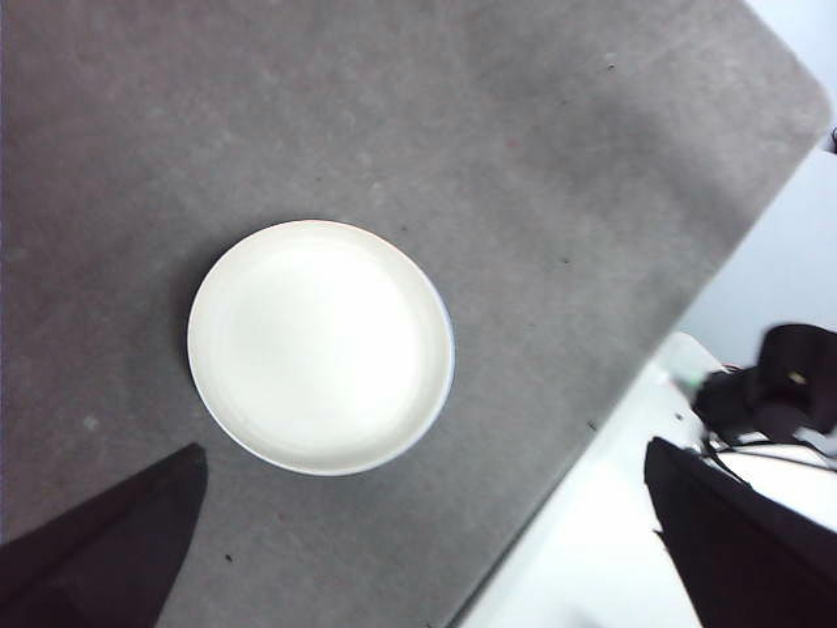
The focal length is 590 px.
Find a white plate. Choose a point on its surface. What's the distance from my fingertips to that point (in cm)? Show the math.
Where the fingertips would meet: pixel (433, 457), depth ~ 12.3 cm
White plate: pixel (321, 336), depth ~ 48.0 cm
Ahead = object depth - fingertip depth = 48.0 - 12.3 = 35.7 cm
Right of the fingertips ~ -8.8 cm
Down from the fingertips ~ -1.2 cm
Total distance = sqrt(ahead**2 + right**2 + down**2) = sqrt(35.7**2 + (-8.8)**2 + (-1.2)**2) = 36.8 cm
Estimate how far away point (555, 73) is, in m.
0.658
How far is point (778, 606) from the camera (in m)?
0.082
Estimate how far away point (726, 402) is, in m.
0.539
